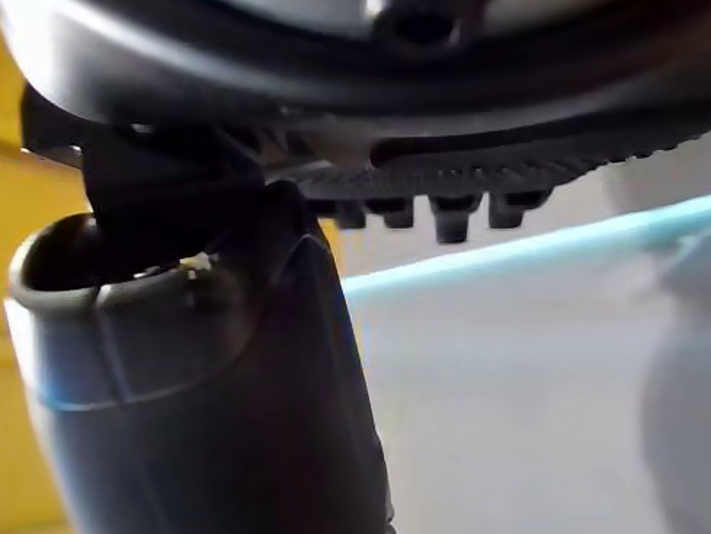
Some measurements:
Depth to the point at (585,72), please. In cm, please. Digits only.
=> 5.3
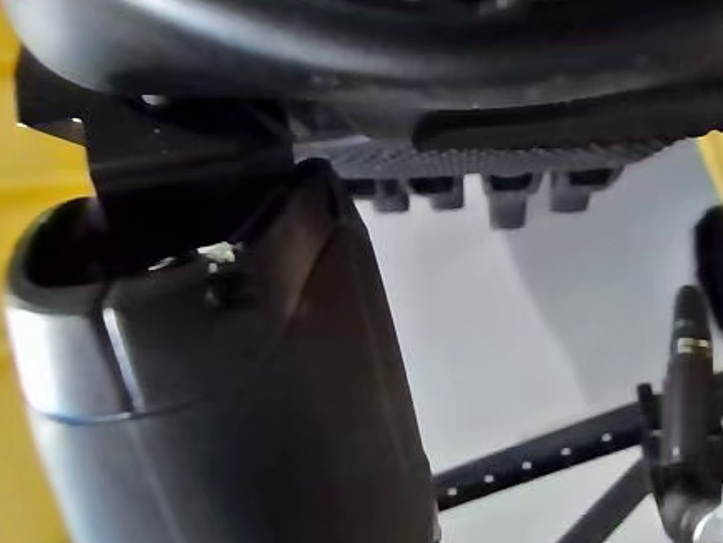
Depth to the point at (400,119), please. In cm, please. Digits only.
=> 6.8
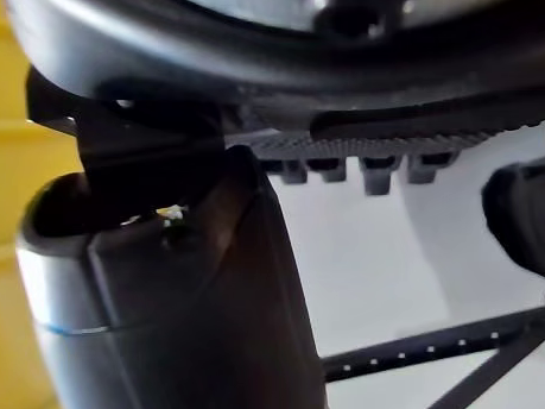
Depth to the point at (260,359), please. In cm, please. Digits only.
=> 6.8
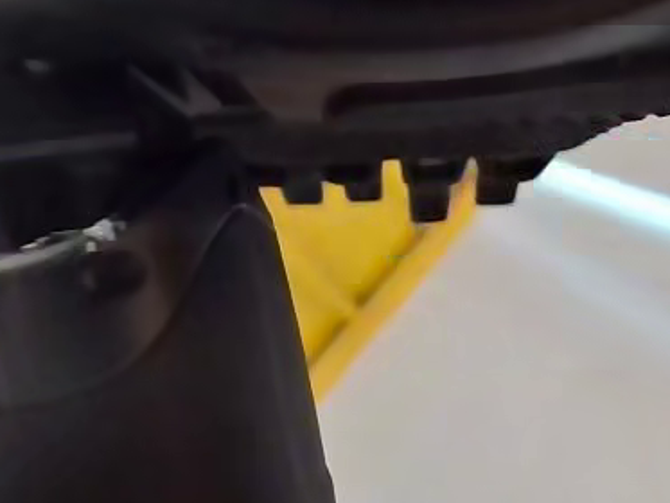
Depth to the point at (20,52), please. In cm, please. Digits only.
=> 6.0
